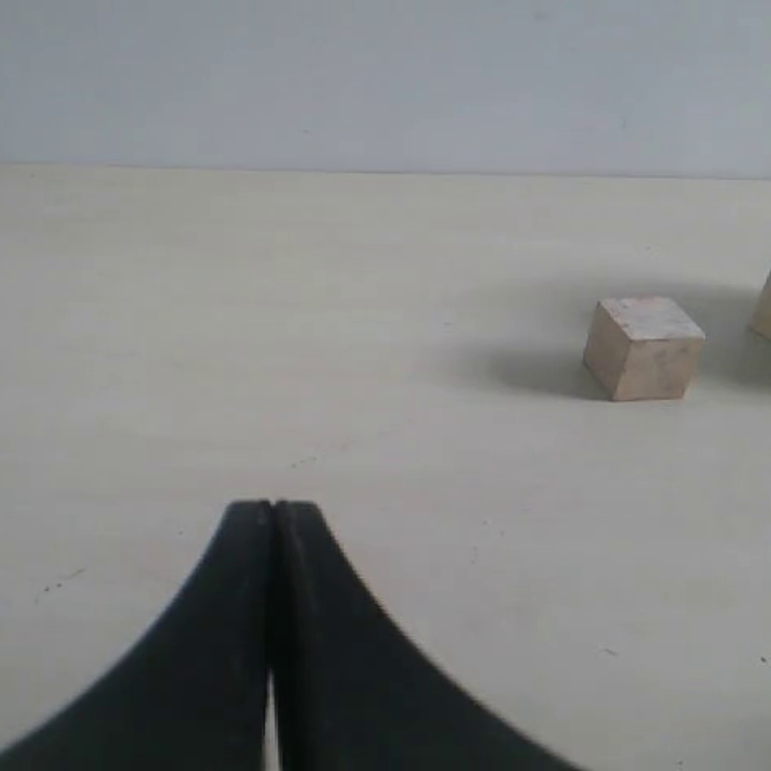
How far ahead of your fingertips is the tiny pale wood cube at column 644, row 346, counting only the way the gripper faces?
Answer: Still 0.274 metres.
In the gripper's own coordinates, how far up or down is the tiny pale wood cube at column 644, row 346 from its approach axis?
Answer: The gripper should go 0.066 metres down.
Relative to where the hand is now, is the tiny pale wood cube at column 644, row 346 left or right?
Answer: Right, judging by the image.
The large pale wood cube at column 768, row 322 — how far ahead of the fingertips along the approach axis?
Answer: Still 0.337 metres.
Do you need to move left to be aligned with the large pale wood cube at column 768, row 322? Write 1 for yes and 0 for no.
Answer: 0
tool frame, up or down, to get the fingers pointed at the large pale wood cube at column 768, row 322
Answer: The gripper should go down.
